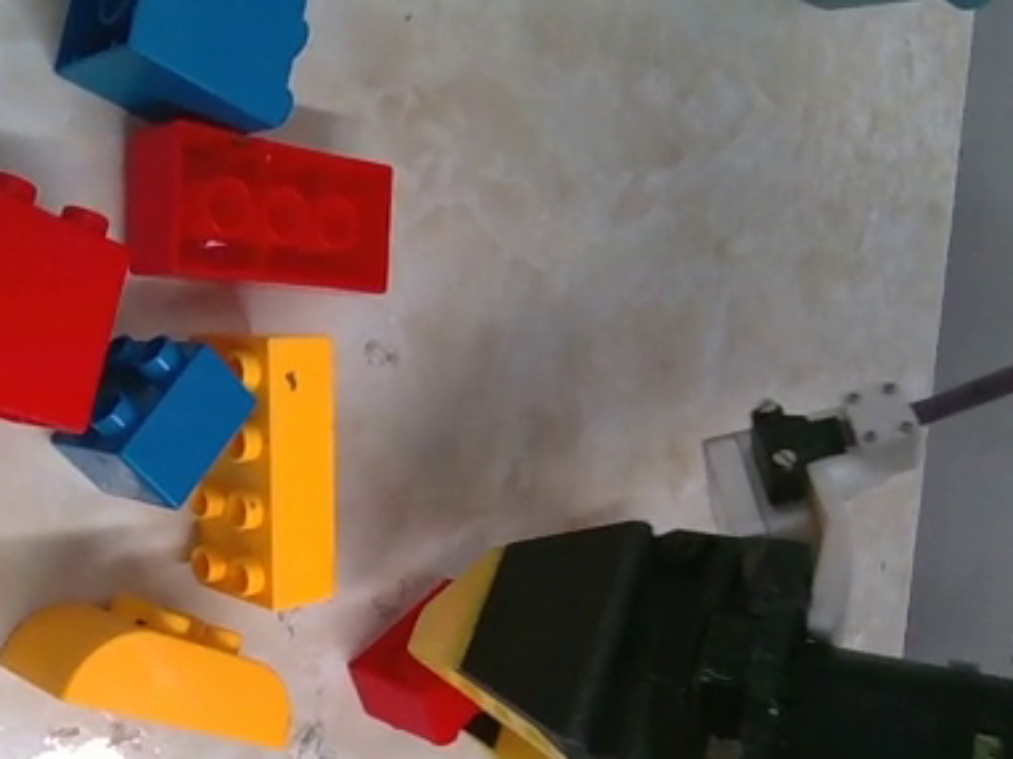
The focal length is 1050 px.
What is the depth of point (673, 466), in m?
0.412
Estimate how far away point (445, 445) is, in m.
0.321
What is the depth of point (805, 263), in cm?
46.2
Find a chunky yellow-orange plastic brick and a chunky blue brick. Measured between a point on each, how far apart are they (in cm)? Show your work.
Chunky yellow-orange plastic brick: at (268, 498), depth ≈ 23.9 cm
Chunky blue brick: at (186, 27), depth ≈ 20.7 cm
Gap in the image plane ≈ 9.4 cm
Depth gap = 23.9 - 20.7 = 3.2 cm
Straight-line distance = sqrt(gap in the image plane^2 + depth gap^2) = sqrt(9.4^2 + 3.2^2) = 9.9 cm
